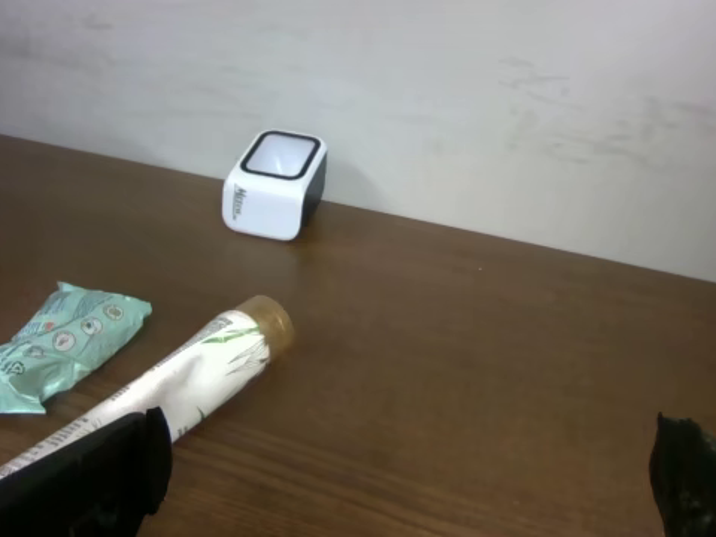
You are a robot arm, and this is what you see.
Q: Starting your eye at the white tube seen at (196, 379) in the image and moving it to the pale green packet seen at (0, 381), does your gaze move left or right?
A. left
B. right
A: A.
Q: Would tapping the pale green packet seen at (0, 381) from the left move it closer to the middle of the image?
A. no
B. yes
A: B.
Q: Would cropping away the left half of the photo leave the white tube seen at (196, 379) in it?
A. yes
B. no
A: B.
